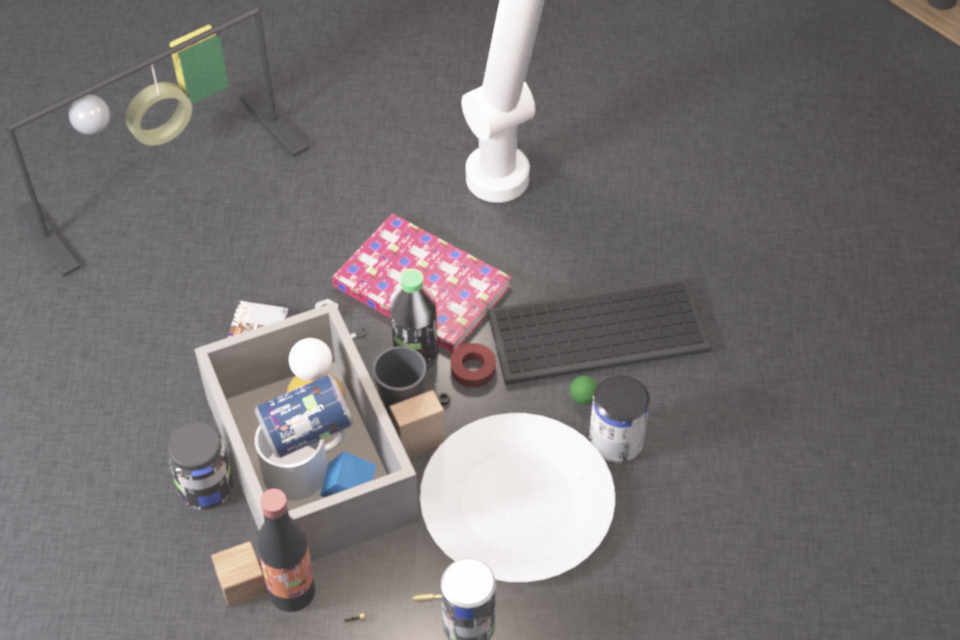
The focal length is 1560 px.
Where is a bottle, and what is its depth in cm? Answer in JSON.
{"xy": [415, 317], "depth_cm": 212.1}
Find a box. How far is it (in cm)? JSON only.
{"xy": [419, 423], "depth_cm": 207.6}
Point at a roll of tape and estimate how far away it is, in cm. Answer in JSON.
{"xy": [471, 375], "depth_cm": 219.5}
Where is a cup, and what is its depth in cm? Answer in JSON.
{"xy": [399, 375], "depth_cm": 215.0}
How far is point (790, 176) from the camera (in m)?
2.44
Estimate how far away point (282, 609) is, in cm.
199.4
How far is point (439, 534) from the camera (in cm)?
204.4
